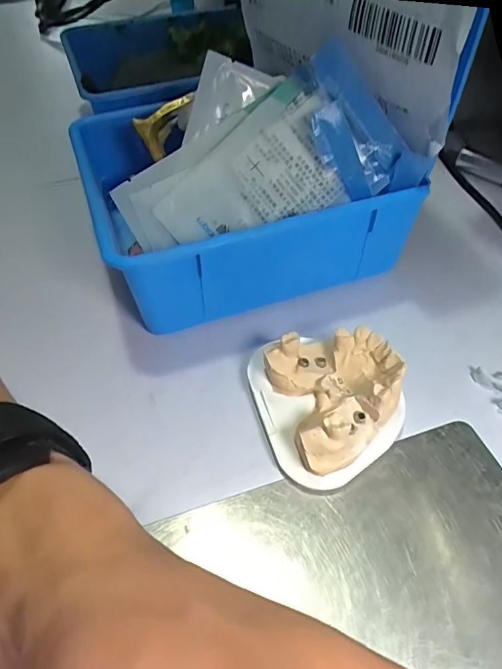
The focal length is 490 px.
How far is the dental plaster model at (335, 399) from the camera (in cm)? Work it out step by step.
Edge pixels: (336, 331), (335, 488)
Physical size ≈ 7.1 cm
Size in pixels = √((336 − 335)² + (488 − 331)²) = 157 px
Distance = focal length × physical size / size in pixels = 490 × 7.1 / 157 = 22.2 cm
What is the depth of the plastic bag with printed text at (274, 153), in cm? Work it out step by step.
Edge pixels: (110, 197), (390, 125)
Physical size ≈ 14.4 cm
Size in pixels = √((390 − 110)² + (197 − 125)²) = 289 px
Distance = focal length × physical size / size in pixels = 490 × 14.4 / 289 = 24.4 cm
